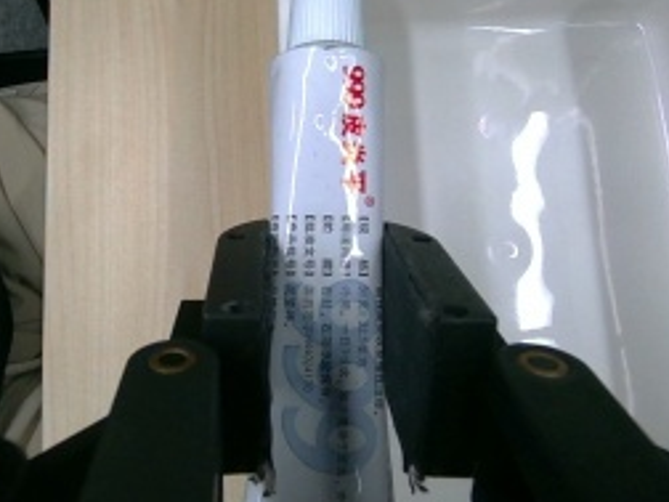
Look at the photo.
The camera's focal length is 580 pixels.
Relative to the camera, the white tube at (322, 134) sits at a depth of 83 millimeters.
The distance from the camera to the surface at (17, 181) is 336 millimeters.
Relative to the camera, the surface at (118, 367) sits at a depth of 251 millimeters.
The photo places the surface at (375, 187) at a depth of 86 millimeters.
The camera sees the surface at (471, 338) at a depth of 70 millimeters.
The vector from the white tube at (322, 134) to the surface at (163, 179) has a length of 198 millimeters.
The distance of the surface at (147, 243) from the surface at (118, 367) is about 58 millimeters.
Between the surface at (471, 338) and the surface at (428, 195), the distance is 203 millimeters.
